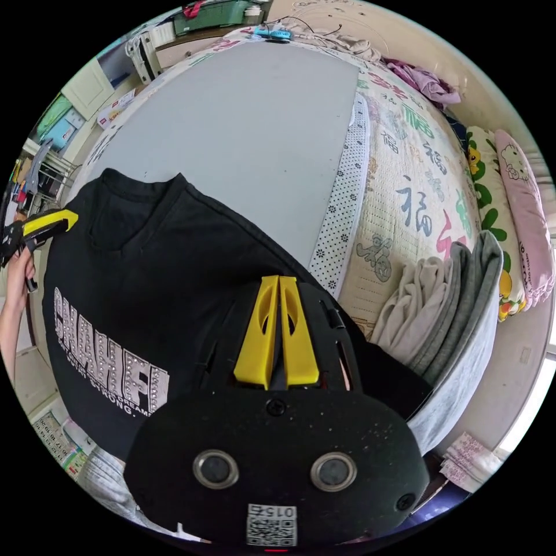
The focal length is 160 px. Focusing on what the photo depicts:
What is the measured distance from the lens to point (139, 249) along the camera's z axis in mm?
142

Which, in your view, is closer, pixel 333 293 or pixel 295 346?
pixel 295 346

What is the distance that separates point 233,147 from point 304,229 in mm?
134

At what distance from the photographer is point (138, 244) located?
142mm

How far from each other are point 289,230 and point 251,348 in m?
0.125

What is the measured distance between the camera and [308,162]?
163 mm

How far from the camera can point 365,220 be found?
16.9 centimetres

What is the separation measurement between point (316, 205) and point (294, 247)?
0.054m

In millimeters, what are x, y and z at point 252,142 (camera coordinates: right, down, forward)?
(-33, -173, 154)

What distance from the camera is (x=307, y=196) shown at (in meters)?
0.163

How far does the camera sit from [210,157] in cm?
14.9

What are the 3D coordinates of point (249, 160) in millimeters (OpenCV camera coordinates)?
(-33, -140, 155)

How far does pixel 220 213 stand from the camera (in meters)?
0.153

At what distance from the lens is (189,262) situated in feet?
0.493

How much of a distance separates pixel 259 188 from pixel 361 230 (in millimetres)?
123

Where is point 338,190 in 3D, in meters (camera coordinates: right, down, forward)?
(0.070, -0.110, 0.168)

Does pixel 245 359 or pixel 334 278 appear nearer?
pixel 245 359

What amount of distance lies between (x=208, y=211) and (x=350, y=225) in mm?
155

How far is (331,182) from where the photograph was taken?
167 mm

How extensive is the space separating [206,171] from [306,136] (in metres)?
0.136

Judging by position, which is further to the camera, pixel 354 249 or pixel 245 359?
pixel 354 249
